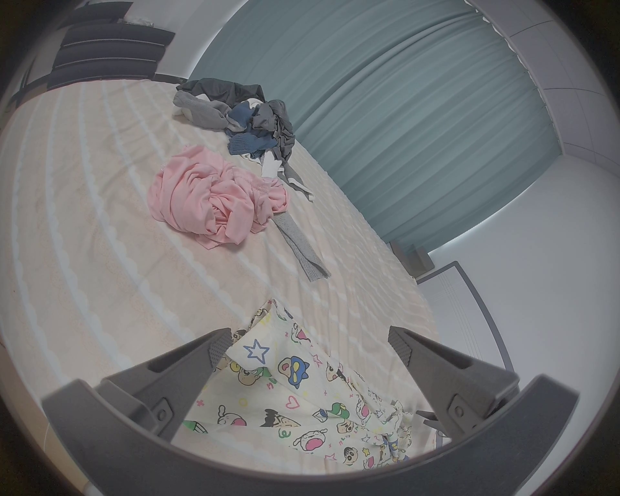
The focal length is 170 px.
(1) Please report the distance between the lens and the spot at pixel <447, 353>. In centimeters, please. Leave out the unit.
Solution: 4.7
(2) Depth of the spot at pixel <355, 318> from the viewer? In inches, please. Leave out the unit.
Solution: 16.9
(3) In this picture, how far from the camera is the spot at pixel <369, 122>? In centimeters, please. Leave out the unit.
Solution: 109.2
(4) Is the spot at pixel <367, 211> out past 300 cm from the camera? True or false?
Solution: false
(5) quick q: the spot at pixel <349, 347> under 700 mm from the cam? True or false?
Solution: true
